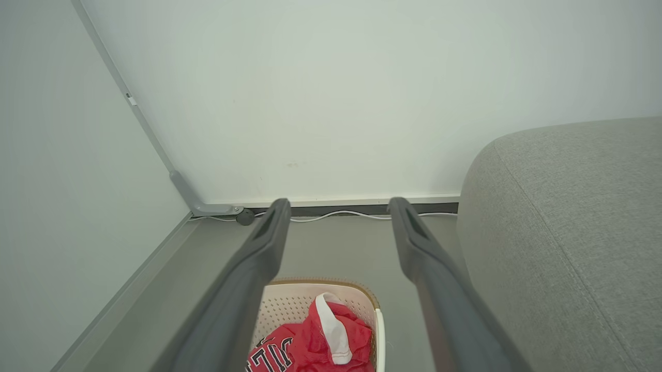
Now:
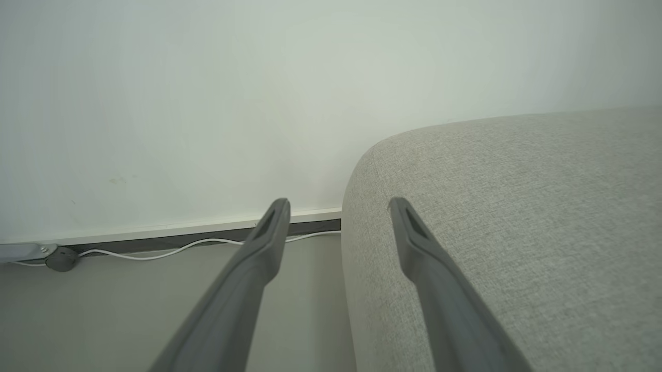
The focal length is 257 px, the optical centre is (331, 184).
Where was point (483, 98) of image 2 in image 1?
[588, 105]
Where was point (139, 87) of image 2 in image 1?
[322, 102]
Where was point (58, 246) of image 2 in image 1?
[244, 208]
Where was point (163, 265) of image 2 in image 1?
[312, 226]
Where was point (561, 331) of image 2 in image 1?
[610, 217]
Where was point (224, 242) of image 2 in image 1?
[354, 214]
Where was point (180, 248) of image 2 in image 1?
[321, 216]
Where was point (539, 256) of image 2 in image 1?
[604, 190]
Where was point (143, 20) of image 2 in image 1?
[334, 61]
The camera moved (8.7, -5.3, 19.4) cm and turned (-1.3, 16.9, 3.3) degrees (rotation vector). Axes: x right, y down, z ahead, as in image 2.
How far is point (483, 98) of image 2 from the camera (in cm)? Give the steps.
In image 1: (588, 105)
Lens distortion: too large to triangulate
Depth: about 45.4 cm
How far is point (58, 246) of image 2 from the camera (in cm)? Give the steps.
In image 1: (244, 208)
Lens distortion: too large to triangulate
Depth: about 53.9 cm
